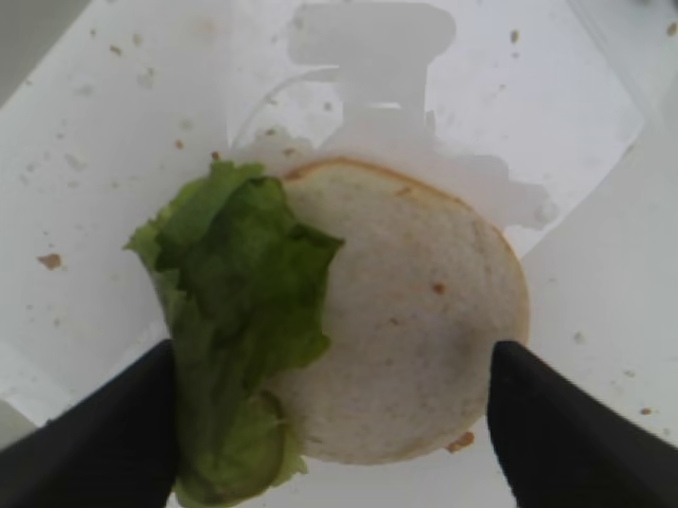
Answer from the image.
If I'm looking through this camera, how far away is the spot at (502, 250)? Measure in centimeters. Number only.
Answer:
13.3
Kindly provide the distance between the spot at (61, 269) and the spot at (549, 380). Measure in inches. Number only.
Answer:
5.4
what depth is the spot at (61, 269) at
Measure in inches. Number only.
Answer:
6.1
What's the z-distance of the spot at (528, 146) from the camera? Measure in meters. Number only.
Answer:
0.134
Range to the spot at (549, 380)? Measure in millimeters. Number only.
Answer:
96
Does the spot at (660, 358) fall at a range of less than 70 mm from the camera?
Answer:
no
